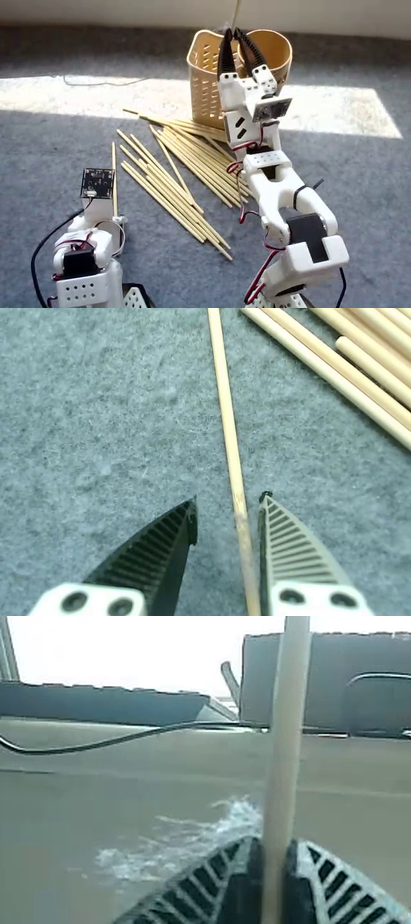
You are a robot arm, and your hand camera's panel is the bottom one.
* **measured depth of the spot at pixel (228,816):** 36.5 cm
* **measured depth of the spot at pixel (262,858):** 12.8 cm
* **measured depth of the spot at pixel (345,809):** 33.1 cm
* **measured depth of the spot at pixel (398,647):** 30.9 cm
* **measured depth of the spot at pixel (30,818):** 42.3 cm
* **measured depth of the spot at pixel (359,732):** 32.4 cm
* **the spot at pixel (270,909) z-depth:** 12.6 cm
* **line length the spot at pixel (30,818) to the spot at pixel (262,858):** 31.9 cm
